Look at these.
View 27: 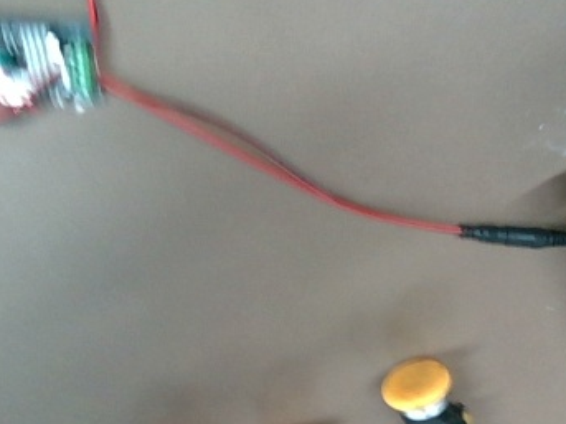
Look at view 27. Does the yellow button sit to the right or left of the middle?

Right

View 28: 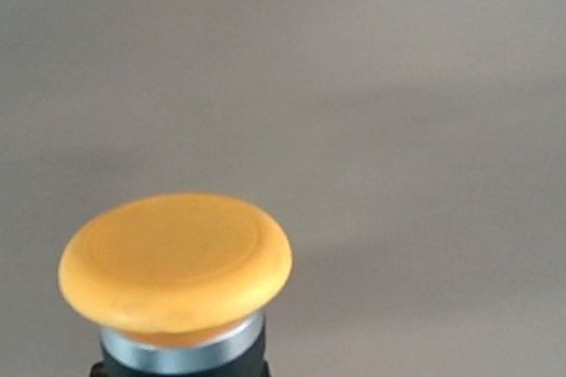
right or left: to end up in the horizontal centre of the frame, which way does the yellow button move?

Right

